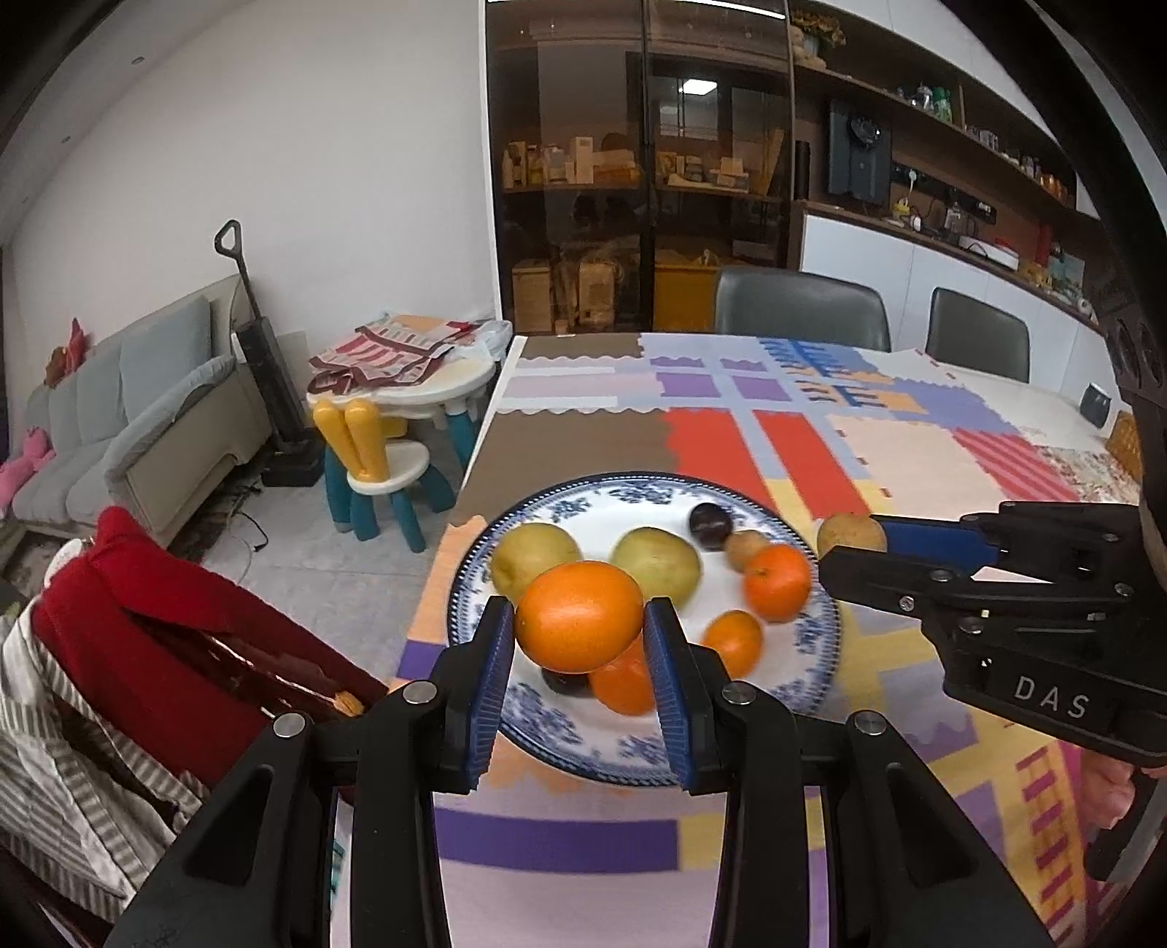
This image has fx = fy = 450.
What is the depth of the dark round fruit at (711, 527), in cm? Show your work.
Physical size ≈ 2.7 cm
Edges: (689, 514), (727, 537)
Apparent size = sqrt((727 - 689)^2 + (537 - 514)^2) = 44 px
Depth = focal length * physical size / apparent size = 450 * 2.7 / 44 = 27.6 cm
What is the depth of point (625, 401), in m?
0.453
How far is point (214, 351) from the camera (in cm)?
137.2
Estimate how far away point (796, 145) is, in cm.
95.6
